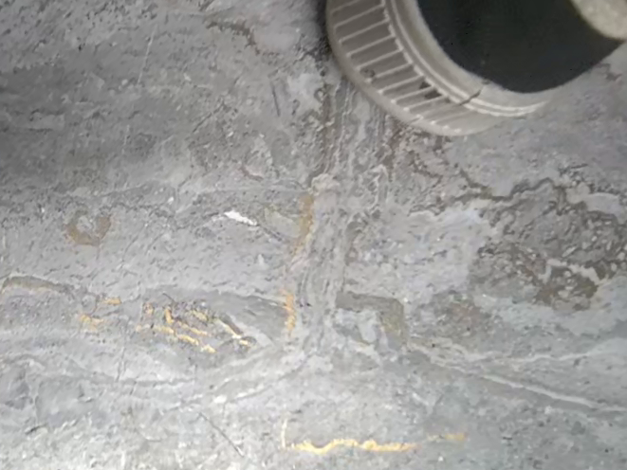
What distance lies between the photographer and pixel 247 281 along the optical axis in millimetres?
226

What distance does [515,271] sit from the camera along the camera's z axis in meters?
0.27

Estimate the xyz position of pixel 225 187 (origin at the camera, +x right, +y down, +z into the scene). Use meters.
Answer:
(-0.031, -0.016, 0.220)

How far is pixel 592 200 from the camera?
0.28 metres

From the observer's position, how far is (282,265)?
231mm

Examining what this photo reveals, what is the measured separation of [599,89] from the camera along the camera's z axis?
273 mm

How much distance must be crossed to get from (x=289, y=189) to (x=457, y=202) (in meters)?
0.06

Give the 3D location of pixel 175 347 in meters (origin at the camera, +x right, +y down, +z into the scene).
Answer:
(-0.048, 0.036, 0.218)

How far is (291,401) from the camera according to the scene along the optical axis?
236 mm

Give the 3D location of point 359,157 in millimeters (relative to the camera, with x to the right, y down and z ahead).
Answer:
(13, -26, 239)

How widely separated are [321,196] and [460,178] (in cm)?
5.2

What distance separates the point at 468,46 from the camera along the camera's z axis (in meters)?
0.20

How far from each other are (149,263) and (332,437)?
0.09 metres

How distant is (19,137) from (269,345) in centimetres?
11.0

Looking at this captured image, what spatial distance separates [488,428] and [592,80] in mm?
125

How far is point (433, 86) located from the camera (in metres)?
0.21

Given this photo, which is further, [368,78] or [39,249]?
[368,78]

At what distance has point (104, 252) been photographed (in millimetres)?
205

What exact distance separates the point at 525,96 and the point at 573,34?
22mm

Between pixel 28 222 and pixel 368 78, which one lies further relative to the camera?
pixel 368 78
